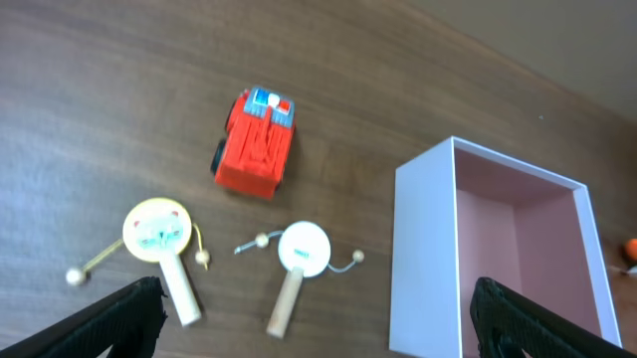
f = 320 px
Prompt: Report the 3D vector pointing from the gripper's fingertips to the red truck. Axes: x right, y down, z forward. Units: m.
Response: -0.046, -0.062, 0.150

